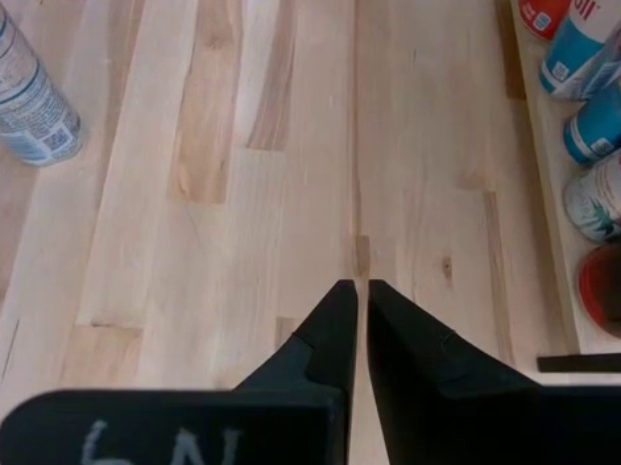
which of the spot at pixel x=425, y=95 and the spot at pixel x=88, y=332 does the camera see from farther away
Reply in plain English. The spot at pixel x=425, y=95 is further.
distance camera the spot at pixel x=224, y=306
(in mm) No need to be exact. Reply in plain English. The spot at pixel x=224, y=306 sits about 300 millimeters away.
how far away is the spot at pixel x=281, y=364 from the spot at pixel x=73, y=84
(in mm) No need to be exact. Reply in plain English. Just about 354 millimeters.
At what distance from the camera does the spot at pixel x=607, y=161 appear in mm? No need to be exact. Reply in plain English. The camera is 267 millimeters from the spot at pixel x=607, y=161.
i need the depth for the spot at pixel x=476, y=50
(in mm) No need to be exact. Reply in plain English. That's 397 millimeters.
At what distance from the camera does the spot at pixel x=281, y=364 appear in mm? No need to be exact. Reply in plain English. I'd say 64 millimeters.
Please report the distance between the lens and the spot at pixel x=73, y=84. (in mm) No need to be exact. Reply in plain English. Approximately 337 millimeters.
